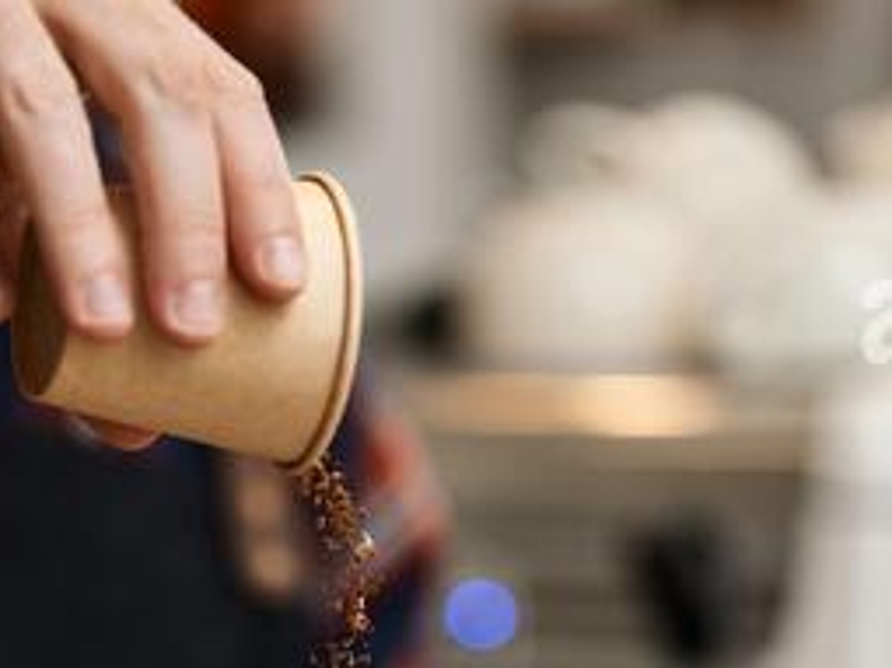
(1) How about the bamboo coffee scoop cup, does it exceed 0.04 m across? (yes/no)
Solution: Yes
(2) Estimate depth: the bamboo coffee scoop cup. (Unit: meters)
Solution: 0.988
